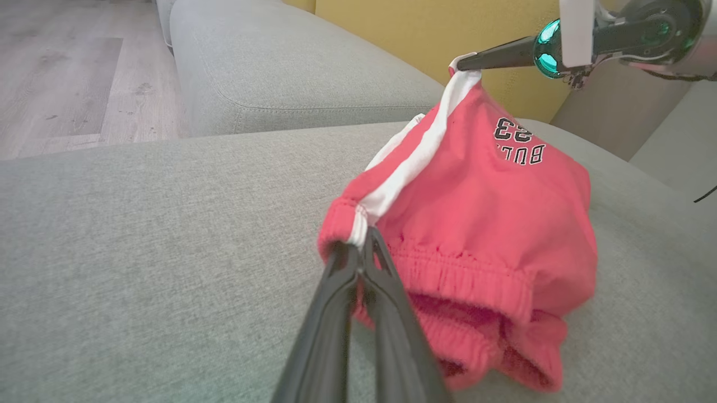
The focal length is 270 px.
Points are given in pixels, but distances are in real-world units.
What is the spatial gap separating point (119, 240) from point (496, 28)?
767mm

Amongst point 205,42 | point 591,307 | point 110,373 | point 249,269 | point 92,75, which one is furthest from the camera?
point 92,75

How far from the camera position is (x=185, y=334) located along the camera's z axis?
4.46 inches

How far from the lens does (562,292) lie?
12.4 cm

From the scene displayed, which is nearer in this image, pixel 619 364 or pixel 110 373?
pixel 110 373

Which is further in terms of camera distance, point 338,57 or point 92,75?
point 92,75

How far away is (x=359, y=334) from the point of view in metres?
0.13

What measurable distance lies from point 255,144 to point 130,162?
0.10m

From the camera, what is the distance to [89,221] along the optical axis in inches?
5.86

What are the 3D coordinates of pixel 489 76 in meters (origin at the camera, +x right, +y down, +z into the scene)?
(0.303, -0.321, 0.629)

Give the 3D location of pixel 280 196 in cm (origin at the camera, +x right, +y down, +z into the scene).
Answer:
(-5.4, -1.3, 19.1)

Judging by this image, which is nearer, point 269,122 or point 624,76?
point 269,122

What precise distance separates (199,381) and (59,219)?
0.13m

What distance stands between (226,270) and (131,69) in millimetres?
1592

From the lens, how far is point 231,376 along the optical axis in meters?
0.11

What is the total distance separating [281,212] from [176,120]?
103.0 cm

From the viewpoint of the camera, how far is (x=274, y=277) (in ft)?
0.46

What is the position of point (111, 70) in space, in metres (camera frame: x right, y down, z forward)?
(-1.096, -0.638, 1.152)

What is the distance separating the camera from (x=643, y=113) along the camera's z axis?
0.66m

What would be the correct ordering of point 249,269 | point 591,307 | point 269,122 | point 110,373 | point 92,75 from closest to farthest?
point 110,373 < point 249,269 < point 591,307 < point 269,122 < point 92,75

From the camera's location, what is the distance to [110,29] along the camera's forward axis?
156.7 cm

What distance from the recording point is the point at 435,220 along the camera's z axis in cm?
14.0
